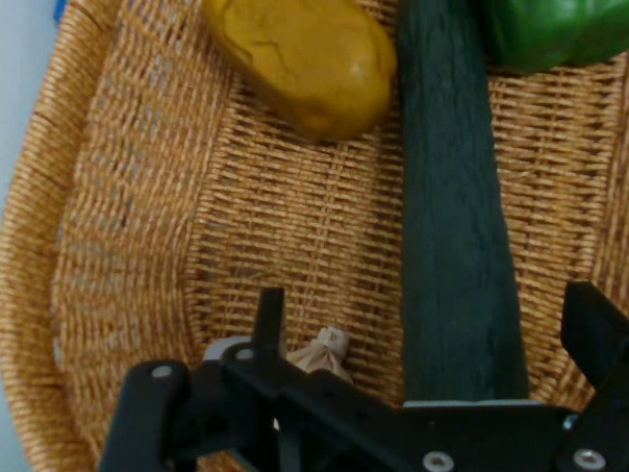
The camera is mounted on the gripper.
### does the camera sit more than 60 centimetres from the spot at (495, 79)
(Y/N)
N

### Calculate the distance from the spot at (495, 79) to the spot at (573, 376). Use a full sentence.
The vector from the spot at (495, 79) to the spot at (573, 376) has a length of 12.8 centimetres.

### Checking: how far is the spot at (360, 202) from my camera right now? Use a full sentence.
The camera sees the spot at (360, 202) at a depth of 27.9 centimetres.

### How far is the spot at (253, 414) from where the picture was taken? Use a full sentence.
By my estimate, the spot at (253, 414) is 13.2 centimetres from the camera.

### What's the range from the camera to the spot at (104, 273)? Use a full sentence.
The spot at (104, 273) has a depth from the camera of 26.9 centimetres.

### Tell me the distance from the camera to the spot at (532, 317). Use a full sentence.
The distance from the camera to the spot at (532, 317) is 25.2 centimetres.

### What's the straight distance from the spot at (253, 414) over to the spot at (104, 273)? Use a full sentence.
The segment joining the spot at (253, 414) and the spot at (104, 273) has a length of 15.8 centimetres.

### Could you estimate how far the spot at (369, 369) is from the camera? Use a full sentence.
The spot at (369, 369) has a depth from the camera of 26.2 centimetres.

